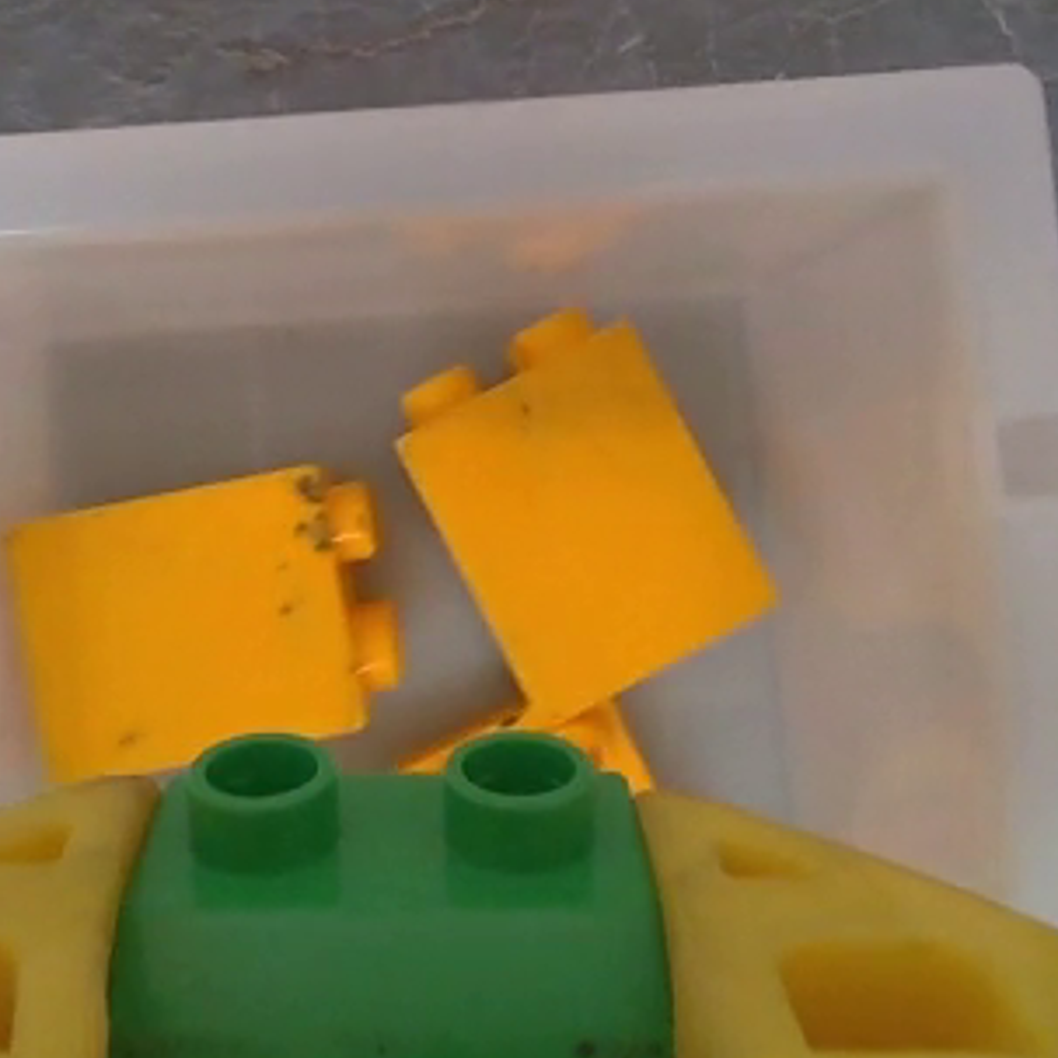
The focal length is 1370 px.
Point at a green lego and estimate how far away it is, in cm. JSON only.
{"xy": [392, 982], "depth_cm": 6.6}
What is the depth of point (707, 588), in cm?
16.1
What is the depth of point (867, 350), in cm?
14.9
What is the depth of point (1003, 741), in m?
0.122
